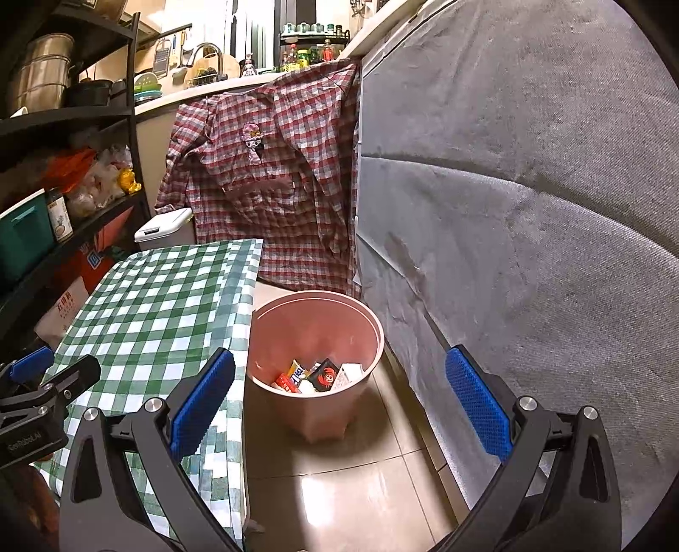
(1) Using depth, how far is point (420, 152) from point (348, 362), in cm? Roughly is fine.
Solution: 44
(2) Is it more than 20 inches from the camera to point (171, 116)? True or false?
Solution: true
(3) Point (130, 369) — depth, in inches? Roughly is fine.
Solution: 12
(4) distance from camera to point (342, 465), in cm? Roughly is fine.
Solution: 45
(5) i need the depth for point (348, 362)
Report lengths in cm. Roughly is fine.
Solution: 56
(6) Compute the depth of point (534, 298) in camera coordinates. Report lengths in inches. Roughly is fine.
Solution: 6
